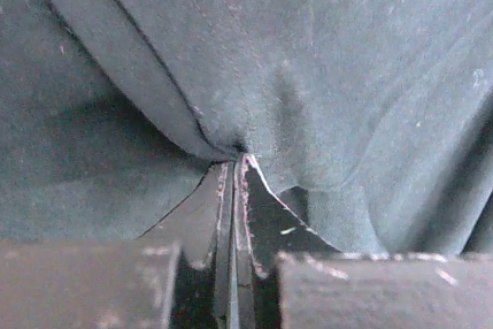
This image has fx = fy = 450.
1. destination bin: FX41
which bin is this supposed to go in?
bin FX41
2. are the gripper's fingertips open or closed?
the fingertips are closed together.
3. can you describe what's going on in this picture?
a close-up view shows dark grey-blue fabric filling most of the frame, with folds and creases running through it. at the bottom, a dark gripper with worn, scuffed edges has its finger tips together right at the fabric, which bunches up around them.
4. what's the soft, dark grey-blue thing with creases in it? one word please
fabric
